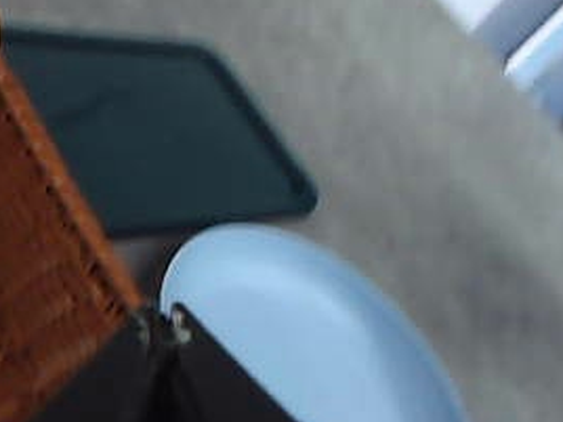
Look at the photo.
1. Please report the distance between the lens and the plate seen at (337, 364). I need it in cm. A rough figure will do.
56 cm
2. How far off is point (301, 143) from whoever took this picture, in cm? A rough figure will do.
72 cm
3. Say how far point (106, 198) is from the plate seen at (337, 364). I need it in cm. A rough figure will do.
16 cm
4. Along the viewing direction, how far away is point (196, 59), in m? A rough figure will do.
0.69 m
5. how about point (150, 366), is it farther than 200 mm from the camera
no
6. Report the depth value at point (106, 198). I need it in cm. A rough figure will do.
53 cm
